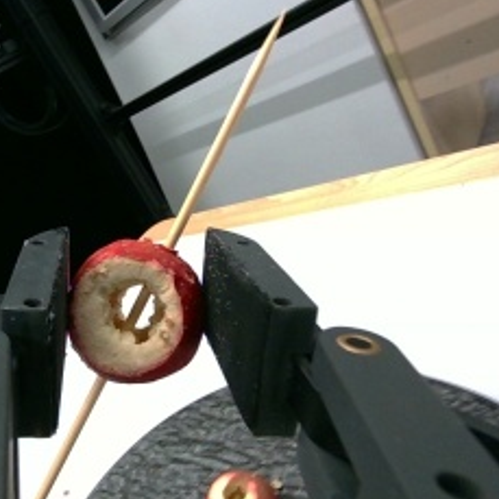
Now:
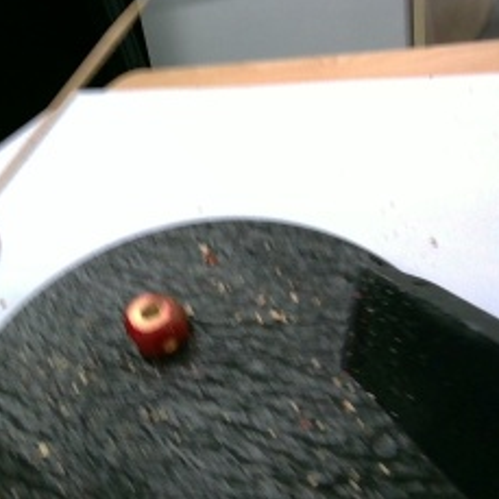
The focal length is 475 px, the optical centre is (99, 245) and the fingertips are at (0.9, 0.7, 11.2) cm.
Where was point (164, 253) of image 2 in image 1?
[233, 415]
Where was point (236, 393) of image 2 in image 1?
out of view
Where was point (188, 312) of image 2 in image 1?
[276, 485]
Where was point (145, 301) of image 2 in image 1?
[225, 480]
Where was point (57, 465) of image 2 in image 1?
out of view
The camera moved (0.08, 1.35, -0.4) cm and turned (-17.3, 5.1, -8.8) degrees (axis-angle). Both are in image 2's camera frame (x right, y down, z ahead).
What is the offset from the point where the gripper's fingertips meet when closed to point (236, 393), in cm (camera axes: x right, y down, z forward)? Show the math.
In image 1: out of view, so can't triangulate
Depth by eye ≈ 19.0 cm
Right of the camera = (x − centre x) × depth ÷ focal length = (236 − 99) × 19.0 ÷ 475 = 5.5 cm
Down from the camera = (y − centre y) × depth ÷ focal length = (393 − 245) × 19.0 ÷ 475 = 5.9 cm
Offset = (right, down, depth) − fingertips = (5.5, 5.9, 19.0) − (0.9, 0.7, 11.2) = (4.6, 5.2, 7.8) cm
Would the fingertips close on that exact spot? no
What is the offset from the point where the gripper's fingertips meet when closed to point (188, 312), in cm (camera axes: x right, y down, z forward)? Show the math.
In image 1: (276, 485)
Lens distortion: small, but the point shifts too little to triangulate reliably
Depth by eye ≈ 23.2 cm
Right of the camera = (x − centre x) × depth ÷ focal length = (188 − 99) × 23.2 ÷ 475 = 4.3 cm
Down from the camera = (y − centre y) × depth ÷ focal length = (312 − 245) × 23.2 ÷ 475 = 3.3 cm
Offset = (right, down, depth) − fingertips = (4.3, 3.3, 23.2) − (0.9, 0.7, 11.2) = (3.4, 2.6, 12.0) cm
Would the fingertips close on that exact spot? no
